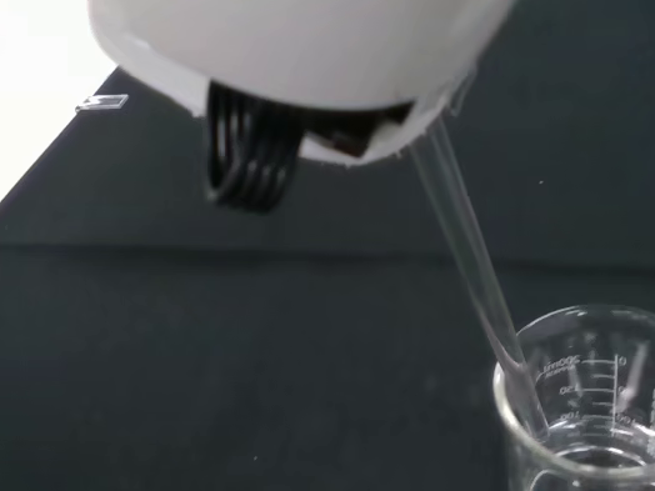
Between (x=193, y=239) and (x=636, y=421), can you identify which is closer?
(x=636, y=421)

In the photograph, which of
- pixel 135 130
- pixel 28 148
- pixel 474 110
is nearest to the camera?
pixel 474 110

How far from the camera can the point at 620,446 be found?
29.6 centimetres

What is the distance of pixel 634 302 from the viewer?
1.281 ft

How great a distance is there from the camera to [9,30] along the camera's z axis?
2.89 metres

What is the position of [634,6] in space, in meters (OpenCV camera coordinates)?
(0.236, -0.184, 0.603)

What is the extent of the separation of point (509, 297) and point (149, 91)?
15.64 inches

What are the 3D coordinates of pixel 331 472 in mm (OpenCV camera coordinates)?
(2, 105, 352)

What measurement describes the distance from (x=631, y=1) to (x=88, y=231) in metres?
0.45

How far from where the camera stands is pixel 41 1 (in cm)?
303.9

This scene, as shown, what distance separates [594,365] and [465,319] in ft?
0.40

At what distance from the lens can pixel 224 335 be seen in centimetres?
43.1

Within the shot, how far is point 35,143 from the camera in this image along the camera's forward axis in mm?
2208

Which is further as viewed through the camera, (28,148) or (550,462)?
(28,148)

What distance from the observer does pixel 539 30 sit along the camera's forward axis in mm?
607

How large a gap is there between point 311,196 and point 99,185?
0.573 feet

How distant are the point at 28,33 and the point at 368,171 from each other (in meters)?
2.68

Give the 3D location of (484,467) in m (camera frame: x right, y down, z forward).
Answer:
(0.069, 0.099, 0.339)

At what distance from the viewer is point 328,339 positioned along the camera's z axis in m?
0.41

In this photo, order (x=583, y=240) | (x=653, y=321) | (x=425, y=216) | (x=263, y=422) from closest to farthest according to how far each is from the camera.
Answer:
(x=653, y=321) → (x=263, y=422) → (x=583, y=240) → (x=425, y=216)

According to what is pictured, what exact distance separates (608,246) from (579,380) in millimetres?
151

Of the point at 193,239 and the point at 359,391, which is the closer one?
the point at 359,391

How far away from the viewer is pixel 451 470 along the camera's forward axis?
1.119 ft
